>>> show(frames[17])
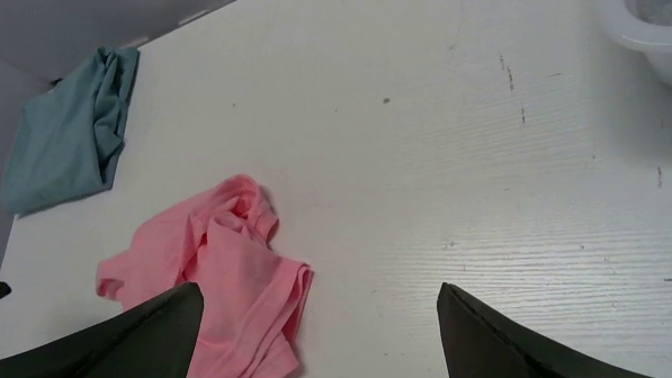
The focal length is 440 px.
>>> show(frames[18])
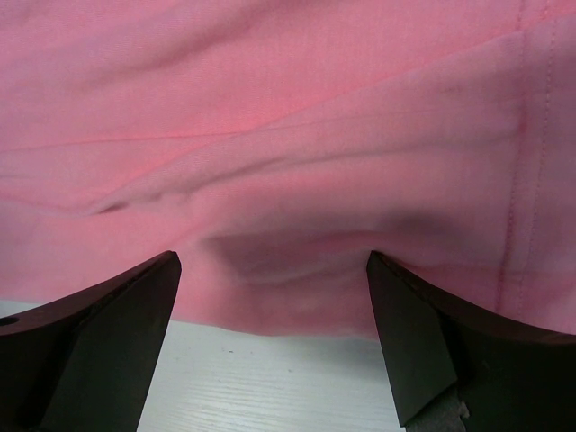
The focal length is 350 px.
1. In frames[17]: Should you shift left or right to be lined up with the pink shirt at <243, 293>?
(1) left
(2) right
(1) left
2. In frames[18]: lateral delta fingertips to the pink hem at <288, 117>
0.6 centimeters to the right.
